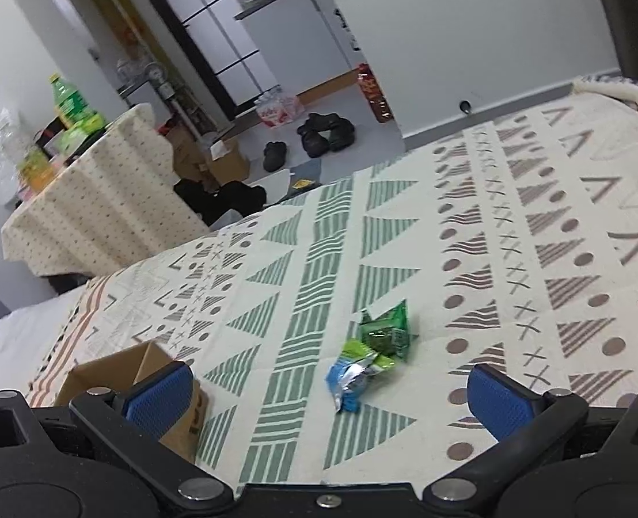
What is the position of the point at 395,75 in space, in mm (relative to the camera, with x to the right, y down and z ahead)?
(269, -653, 1414)

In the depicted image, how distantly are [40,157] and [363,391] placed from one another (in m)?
0.989

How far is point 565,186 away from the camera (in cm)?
37.0

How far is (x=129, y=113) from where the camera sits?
1043mm

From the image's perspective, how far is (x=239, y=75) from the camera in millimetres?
3133

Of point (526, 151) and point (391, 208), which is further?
point (391, 208)

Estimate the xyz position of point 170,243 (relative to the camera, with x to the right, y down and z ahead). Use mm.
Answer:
(-393, -42, 1089)

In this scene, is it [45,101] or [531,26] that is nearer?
[531,26]

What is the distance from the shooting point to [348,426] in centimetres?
31.8

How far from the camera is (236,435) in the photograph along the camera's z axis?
0.367 metres

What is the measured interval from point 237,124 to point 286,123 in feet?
2.660

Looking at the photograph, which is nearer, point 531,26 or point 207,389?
point 207,389

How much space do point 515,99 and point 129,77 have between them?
263.9 cm

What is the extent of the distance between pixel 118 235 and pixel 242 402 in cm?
76.7

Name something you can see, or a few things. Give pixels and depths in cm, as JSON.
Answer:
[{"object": "cardboard box", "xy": [116, 378], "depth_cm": 41.7}, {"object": "green packet", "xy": [386, 332], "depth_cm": 34.2}, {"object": "cloth-covered table", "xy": [98, 194], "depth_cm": 93.8}, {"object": "blue packet", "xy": [346, 384], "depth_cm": 32.4}]

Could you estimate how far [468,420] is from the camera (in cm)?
27.2

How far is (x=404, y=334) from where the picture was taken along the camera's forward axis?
344mm

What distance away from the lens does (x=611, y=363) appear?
0.233 metres
